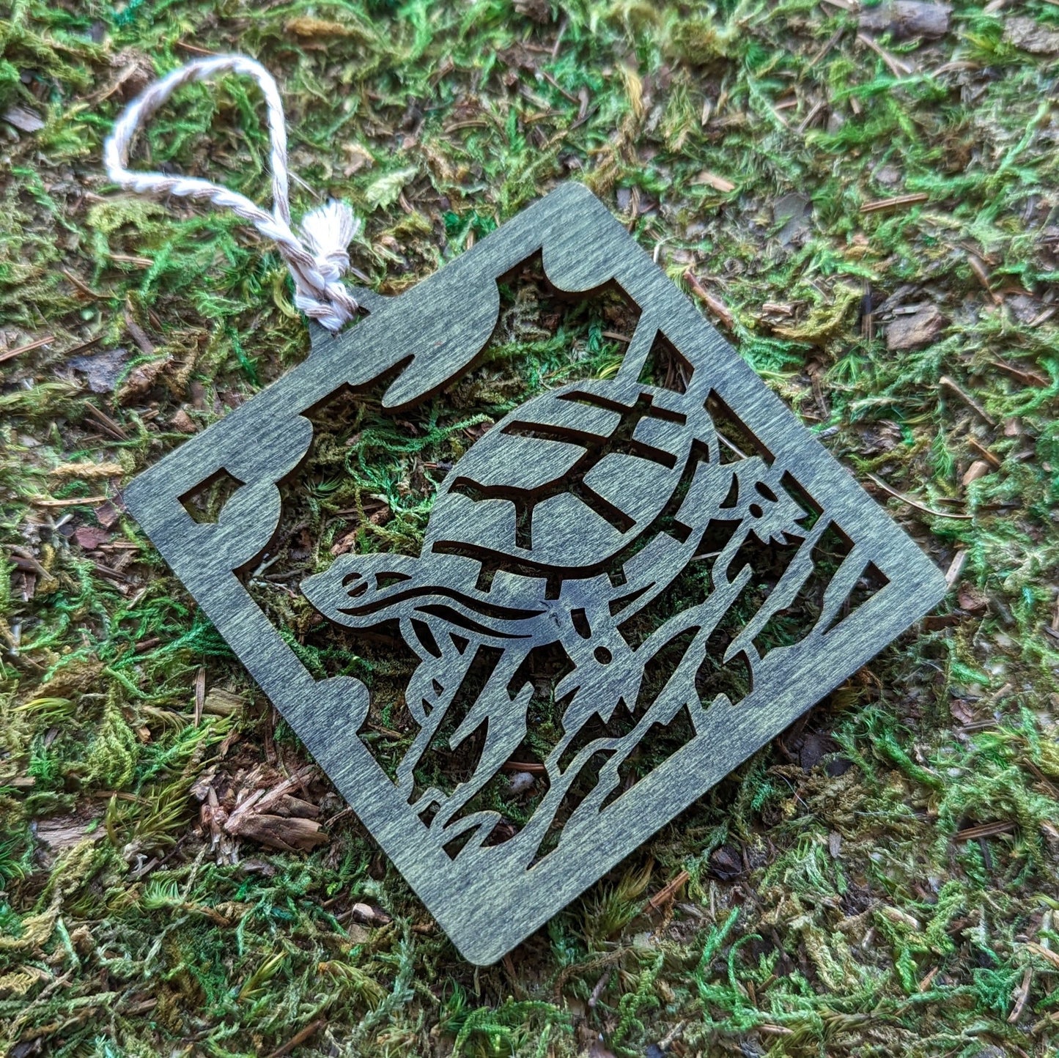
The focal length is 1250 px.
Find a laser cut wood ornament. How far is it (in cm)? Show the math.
Location: (551, 571)
Edges: (207, 609), (906, 539)
Apparent size = √((906 - 207)² + (609 - 539)²) = 702 px
Actual size ≈ 8.5 cm
Distance = focal length × actual size / apparent size = 1250 × 8.5 / 702 = 15.1 cm
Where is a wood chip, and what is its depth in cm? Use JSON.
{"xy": [894, 202], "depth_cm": 17.2}
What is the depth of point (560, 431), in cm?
15.6
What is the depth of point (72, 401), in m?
0.161
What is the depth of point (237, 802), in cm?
14.9
